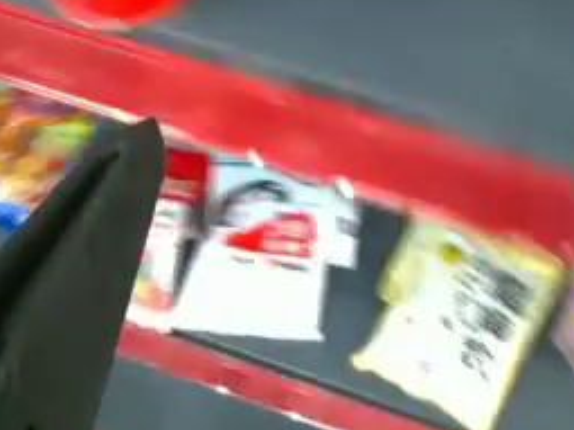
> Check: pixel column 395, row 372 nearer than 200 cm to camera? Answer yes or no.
yes
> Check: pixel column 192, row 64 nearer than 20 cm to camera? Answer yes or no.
no
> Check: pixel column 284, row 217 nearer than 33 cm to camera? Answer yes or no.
no
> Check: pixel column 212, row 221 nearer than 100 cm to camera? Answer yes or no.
yes
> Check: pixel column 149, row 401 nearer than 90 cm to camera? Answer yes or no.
no
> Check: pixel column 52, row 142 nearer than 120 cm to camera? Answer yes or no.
yes
